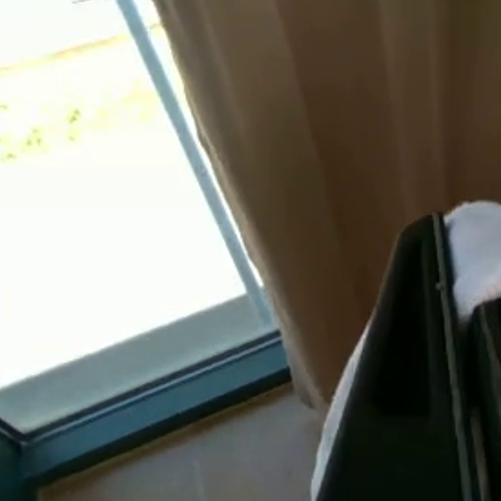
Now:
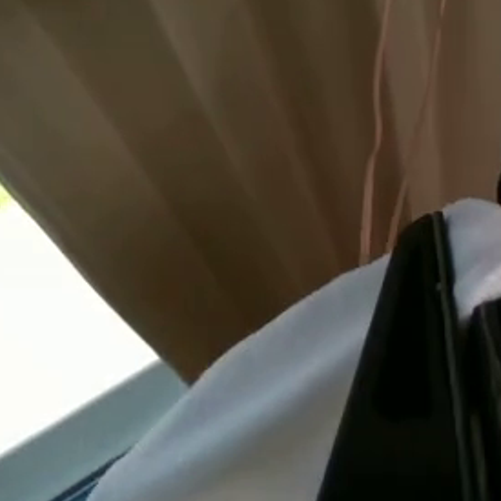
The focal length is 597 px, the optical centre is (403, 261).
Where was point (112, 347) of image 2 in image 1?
[194, 260]
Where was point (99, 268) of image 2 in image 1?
[230, 147]
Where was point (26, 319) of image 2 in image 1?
[123, 212]
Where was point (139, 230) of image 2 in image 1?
[274, 118]
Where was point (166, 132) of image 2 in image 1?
[327, 14]
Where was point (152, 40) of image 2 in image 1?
out of view
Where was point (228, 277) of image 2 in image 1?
[341, 196]
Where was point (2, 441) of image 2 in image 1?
[73, 333]
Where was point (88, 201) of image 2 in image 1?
[237, 70]
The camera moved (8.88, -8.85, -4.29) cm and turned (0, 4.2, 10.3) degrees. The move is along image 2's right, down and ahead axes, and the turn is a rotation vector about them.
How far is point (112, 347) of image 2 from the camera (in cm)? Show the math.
Same point in image 1: (194, 260)
Lens distortion: small
Without the rotation = (194, 260) rotated by (0, -4.2, -10.3) degrees = (147, 302)
Shift in y = 302 - 347 = -45 px
Pixels from centre = 302 - 261 = 41 px
Depth = (focal length * move down - pixels from centre * move ahead) / shift = (597 * (-8.85) - 41 * (-4.29)) / (-45) = (-5283.45 - (-175.89)) / (-45) = -5107.56 / (-45) = 113.5 cm
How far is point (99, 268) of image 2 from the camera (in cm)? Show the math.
Same point in image 1: (230, 147)
Lens distortion: small
Without the rotation = (230, 147) rotated by (0, -4.2, -10.3) degrees = (163, 182)
Shift in y = 182 - 268 = -86 px
Pixels from centre = 182 - 261 = -79 px
Depth = (focal length * move down - pixels from centre * move ahead) / shift = (597 * (-8.85) - (-79) * (-4.29)) / (-86) = (-5283.45 - 338.91) / (-86) = -5622.36 / (-86) = 65.4 cm
